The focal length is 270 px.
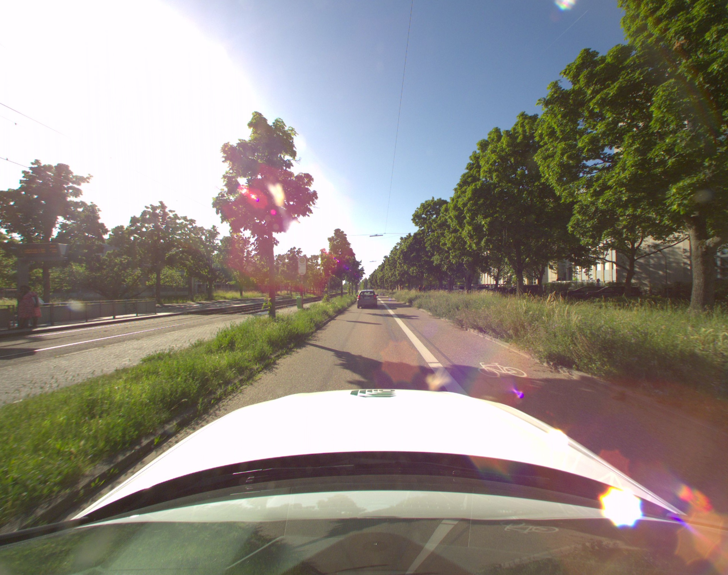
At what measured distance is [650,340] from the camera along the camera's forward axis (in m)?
4.29

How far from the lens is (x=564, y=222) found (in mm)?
16046

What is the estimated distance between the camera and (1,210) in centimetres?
2094

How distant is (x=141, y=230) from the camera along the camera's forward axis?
114 feet

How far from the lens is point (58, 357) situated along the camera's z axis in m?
5.77

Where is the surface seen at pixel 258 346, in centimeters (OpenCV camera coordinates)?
(-245, 133, 605)

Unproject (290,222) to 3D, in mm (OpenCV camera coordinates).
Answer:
(-2685, -2142, 9330)

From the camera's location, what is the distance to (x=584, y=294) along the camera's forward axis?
94.4ft

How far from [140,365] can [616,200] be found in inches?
493

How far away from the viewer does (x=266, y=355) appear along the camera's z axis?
19.2 feet

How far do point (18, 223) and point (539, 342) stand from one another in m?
34.1

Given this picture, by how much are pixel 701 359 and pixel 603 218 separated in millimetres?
12109

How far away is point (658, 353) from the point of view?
4099 millimetres

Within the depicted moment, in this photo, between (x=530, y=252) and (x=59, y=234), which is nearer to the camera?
(x=530, y=252)

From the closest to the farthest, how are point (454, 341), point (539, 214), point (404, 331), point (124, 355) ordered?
point (124, 355), point (454, 341), point (404, 331), point (539, 214)

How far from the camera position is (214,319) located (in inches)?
586

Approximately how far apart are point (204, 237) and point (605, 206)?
50.4 m

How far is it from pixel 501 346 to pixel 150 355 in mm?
8003

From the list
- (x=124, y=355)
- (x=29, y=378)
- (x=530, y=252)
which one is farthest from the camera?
(x=530, y=252)

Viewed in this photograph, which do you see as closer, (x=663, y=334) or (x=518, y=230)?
(x=663, y=334)

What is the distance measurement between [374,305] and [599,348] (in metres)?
17.5

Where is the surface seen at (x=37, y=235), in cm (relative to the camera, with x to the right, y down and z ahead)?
(-2629, -397, 2159)

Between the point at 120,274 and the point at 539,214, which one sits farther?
the point at 120,274
